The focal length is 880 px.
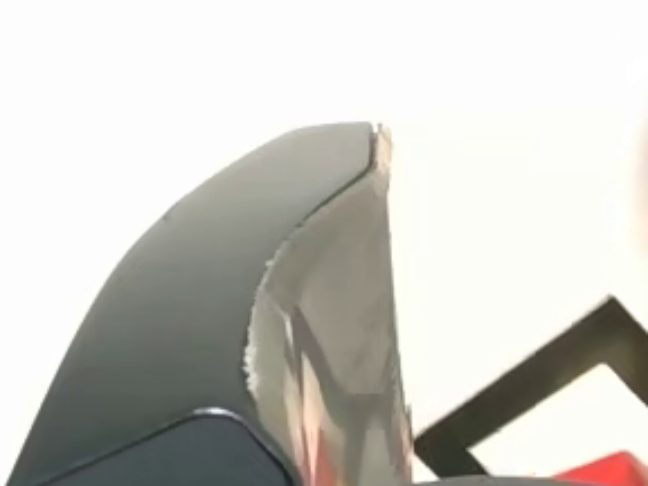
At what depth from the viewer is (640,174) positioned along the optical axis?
0.844 ft

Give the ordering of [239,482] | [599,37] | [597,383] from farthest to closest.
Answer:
[597,383], [599,37], [239,482]

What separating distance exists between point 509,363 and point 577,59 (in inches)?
4.15

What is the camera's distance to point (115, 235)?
0.323 meters

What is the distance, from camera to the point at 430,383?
308 mm

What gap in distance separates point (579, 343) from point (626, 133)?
73 mm

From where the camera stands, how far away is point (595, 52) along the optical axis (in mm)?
247

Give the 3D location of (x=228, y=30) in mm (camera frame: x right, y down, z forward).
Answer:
(-30, -67, 278)

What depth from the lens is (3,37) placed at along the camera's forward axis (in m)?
0.304

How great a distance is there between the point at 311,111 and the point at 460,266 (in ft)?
0.229

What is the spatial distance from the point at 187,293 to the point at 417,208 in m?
0.201

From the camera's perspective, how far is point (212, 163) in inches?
11.78

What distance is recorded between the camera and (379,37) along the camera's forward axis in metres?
0.265

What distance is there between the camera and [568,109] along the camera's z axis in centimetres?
25.6

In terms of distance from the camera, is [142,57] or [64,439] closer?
[64,439]

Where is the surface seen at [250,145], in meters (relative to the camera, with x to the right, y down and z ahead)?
(-0.024, -0.033, 0.292)

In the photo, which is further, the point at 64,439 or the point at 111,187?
the point at 111,187
